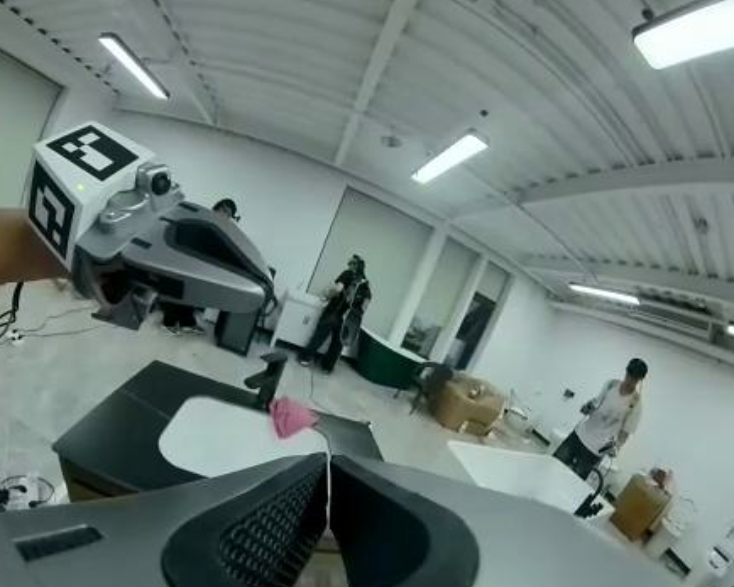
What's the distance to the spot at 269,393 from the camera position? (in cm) Its depth is about 71.8 cm.
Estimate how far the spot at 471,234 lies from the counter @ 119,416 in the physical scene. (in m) About 4.619 m, straight-line.
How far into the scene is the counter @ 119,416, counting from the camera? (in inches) The depth is 14.8 in.
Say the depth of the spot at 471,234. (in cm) It's roughly 418.6 cm from the lens.
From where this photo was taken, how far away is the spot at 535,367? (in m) Looks like 4.822 m.
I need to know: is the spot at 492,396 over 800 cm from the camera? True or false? false
